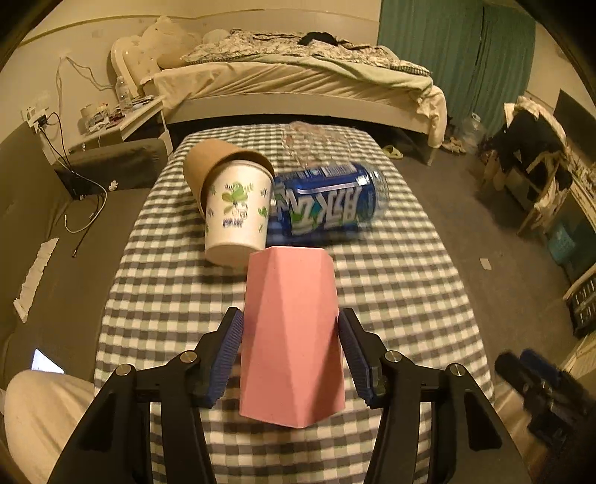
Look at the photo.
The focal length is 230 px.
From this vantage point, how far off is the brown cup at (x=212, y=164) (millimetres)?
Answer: 185
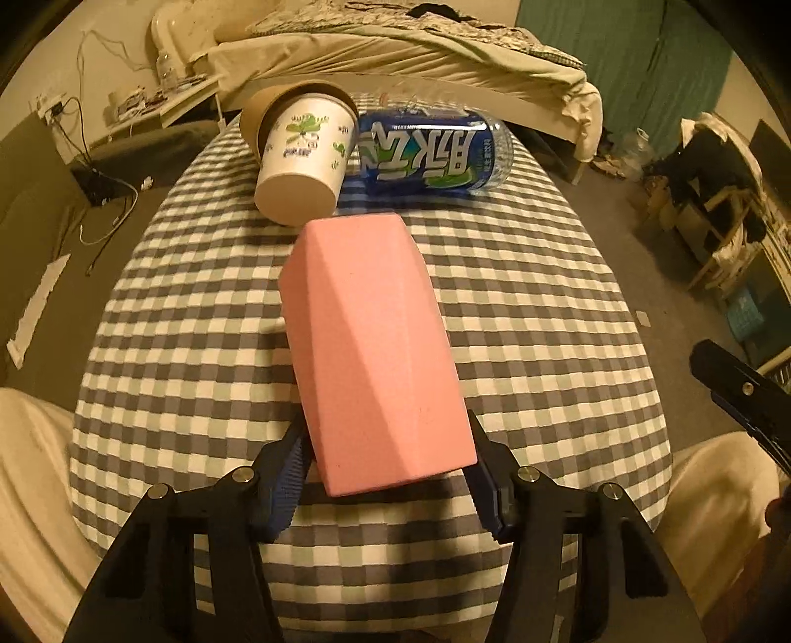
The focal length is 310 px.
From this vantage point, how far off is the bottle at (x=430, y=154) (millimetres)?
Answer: 176
